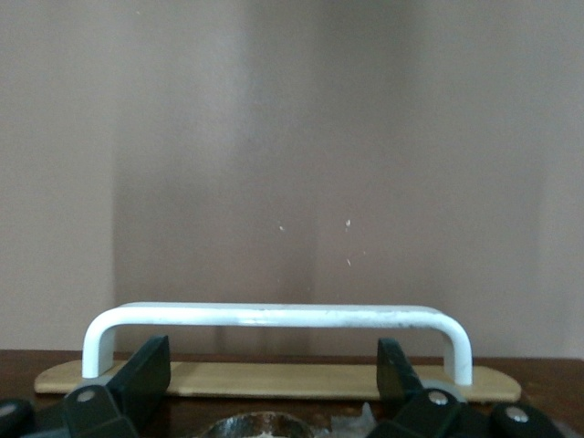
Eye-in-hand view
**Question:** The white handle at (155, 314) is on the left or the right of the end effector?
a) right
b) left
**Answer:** b

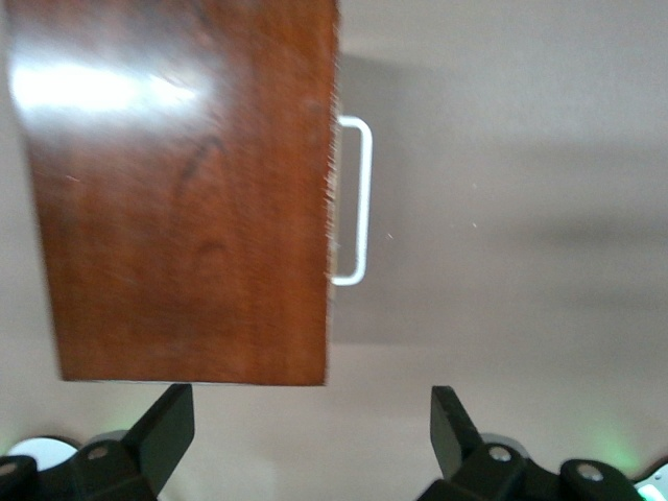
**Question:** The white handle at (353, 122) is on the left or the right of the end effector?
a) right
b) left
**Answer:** a

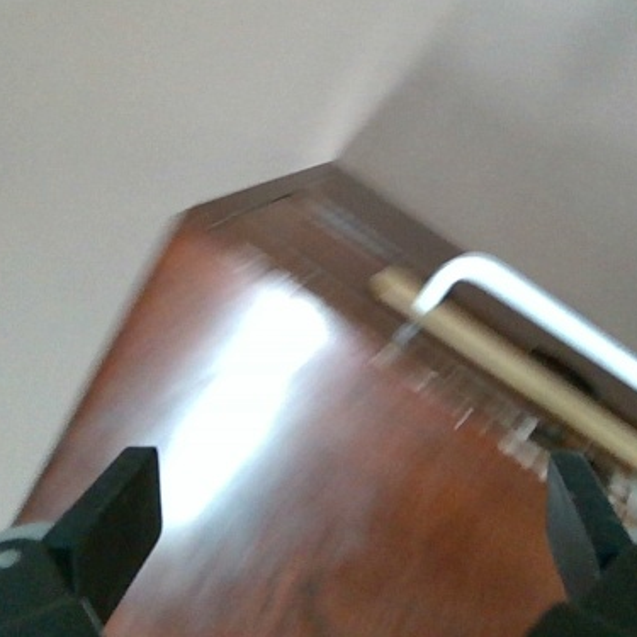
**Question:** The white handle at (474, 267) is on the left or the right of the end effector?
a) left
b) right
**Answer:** b

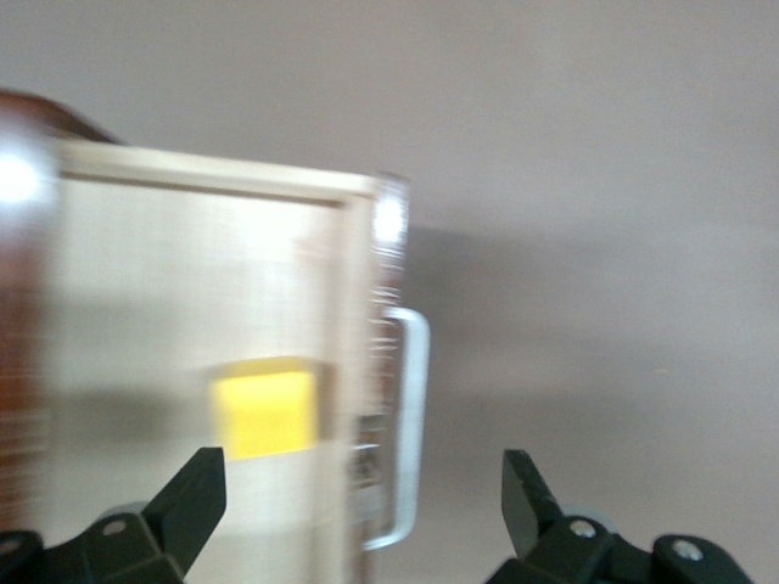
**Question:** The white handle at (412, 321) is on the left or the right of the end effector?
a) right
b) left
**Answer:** a

